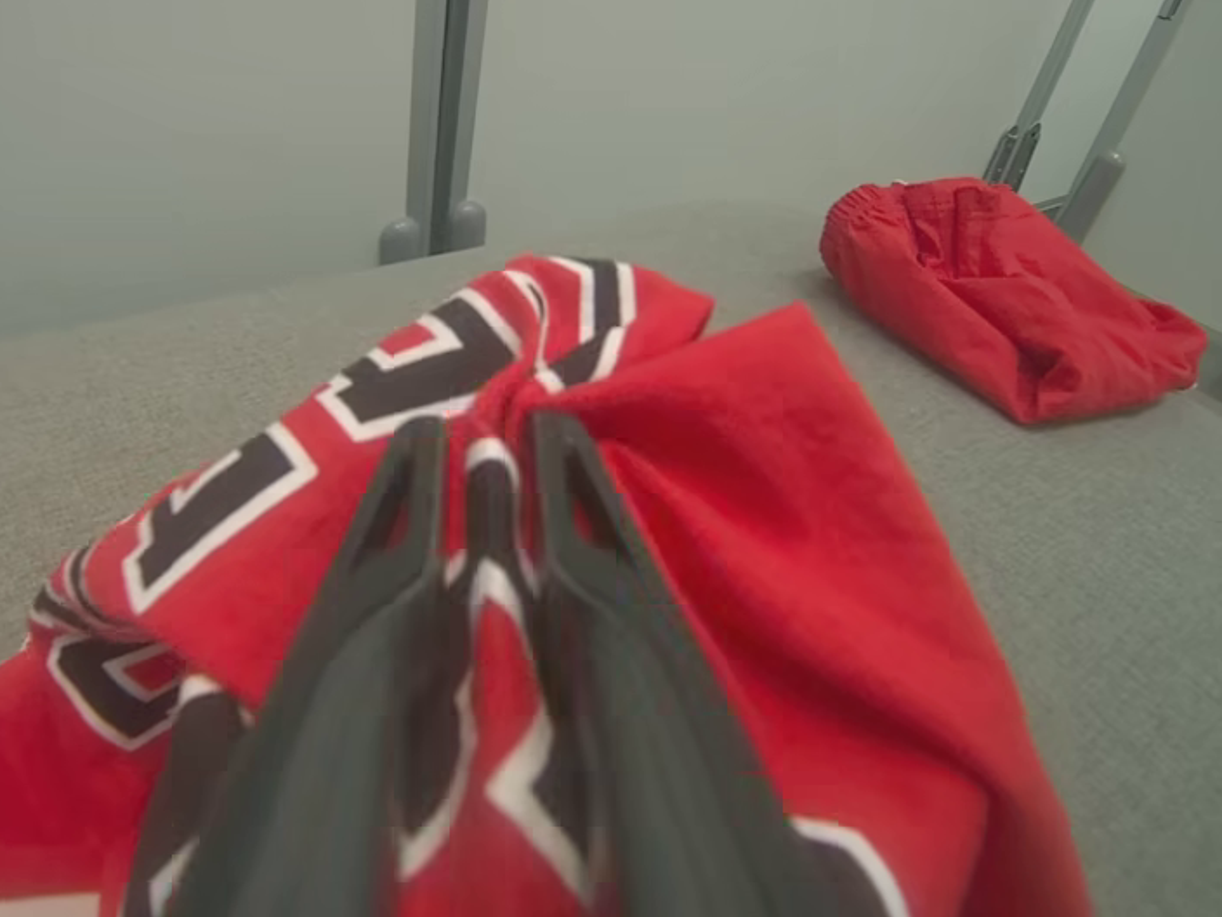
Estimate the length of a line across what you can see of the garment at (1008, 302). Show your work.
Actual size ≈ 16.4 cm
Edge pixels: (852, 190), (1147, 402)
Size in pixels = sqrt((1147 - 852)^2 + (402 - 190)^2) = 363 px
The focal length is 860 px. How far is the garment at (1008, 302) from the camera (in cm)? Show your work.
Distance from the camera = focal length * actual size / size in pixels = 860 * 16.4 / 363 = 38.9 cm
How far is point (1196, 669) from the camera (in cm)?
27.1
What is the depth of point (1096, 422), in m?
0.381
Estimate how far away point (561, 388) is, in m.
0.108
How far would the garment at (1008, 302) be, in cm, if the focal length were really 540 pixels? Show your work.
Distance from the camera = focal length * actual size / size in pixels = 540 * 16.4 / 363 = 24.4 cm
